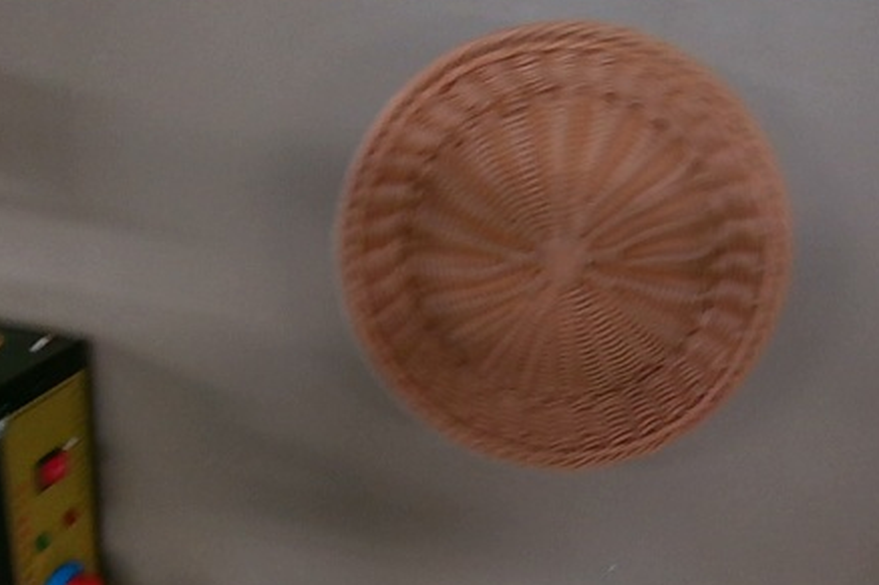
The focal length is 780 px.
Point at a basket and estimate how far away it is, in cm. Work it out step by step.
Location: (564, 270)
Edge pixels: (406, 402), (723, 85)
Span in the image = √((723 − 406)² + (402 − 85)²) = 448 px
Physical span ≈ 29.0 cm
Depth = focal length × physical span / span in the image = 780 × 29.0 / 448 = 50.5 cm
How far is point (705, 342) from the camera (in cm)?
55.5
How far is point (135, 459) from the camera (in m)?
0.644
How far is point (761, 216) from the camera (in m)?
0.495
